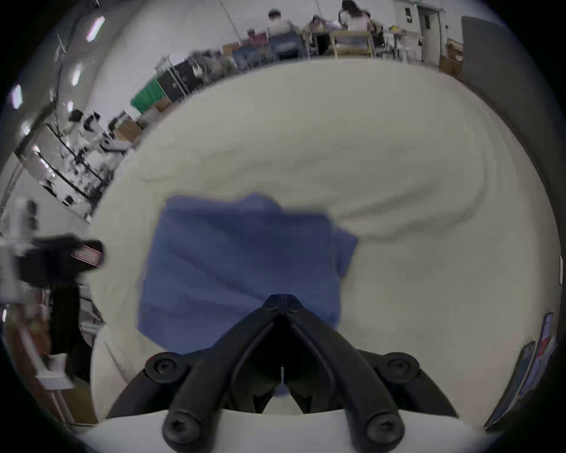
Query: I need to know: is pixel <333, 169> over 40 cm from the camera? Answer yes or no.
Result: No.
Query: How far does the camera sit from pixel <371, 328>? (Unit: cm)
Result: 11.9 cm or so.
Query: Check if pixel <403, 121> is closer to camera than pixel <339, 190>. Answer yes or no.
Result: No.
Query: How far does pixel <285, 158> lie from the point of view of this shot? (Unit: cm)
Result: Approximately 24.3 cm.
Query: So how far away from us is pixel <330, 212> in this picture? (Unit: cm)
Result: The depth is 18.3 cm.
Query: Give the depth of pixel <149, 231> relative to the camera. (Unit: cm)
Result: The camera is 25.5 cm from pixel <149, 231>.
